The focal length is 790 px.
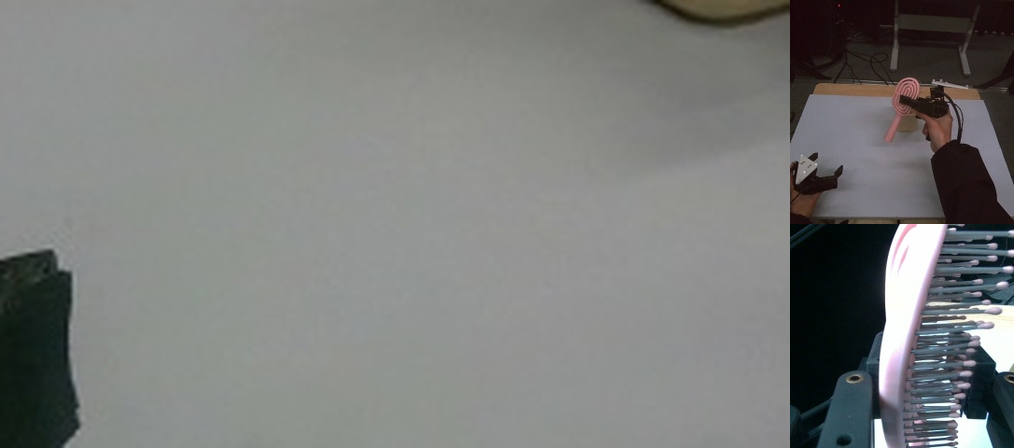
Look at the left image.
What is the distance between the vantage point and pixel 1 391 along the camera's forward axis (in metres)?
0.073

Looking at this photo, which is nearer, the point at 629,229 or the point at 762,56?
the point at 629,229

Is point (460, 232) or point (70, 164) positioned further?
point (70, 164)

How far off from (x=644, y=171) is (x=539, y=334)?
0.082 meters

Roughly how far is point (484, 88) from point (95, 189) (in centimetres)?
14.1

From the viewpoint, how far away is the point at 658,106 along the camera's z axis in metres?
0.282

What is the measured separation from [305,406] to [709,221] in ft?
0.433

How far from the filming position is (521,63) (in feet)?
1.006

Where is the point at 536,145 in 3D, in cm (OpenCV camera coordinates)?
(4.7, -2.6, 26.3)

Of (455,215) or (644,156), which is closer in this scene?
(455,215)

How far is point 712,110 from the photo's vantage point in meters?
0.281

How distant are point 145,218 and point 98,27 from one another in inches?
5.39

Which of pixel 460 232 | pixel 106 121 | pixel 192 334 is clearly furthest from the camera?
pixel 106 121

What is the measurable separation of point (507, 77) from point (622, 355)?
0.452ft

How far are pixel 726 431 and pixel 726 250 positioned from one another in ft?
0.211

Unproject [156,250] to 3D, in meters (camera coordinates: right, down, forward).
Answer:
(-0.067, 0.008, 0.221)

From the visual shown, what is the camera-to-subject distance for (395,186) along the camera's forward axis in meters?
0.245

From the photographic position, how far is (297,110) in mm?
279

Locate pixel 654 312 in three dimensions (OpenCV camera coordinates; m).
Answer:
(0.067, 0.023, 0.203)

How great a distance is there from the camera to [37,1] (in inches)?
13.73

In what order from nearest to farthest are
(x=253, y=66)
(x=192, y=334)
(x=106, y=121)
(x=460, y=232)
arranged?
(x=192, y=334) → (x=460, y=232) → (x=106, y=121) → (x=253, y=66)

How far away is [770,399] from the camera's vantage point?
7.19 inches

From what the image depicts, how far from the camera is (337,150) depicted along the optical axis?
259 mm
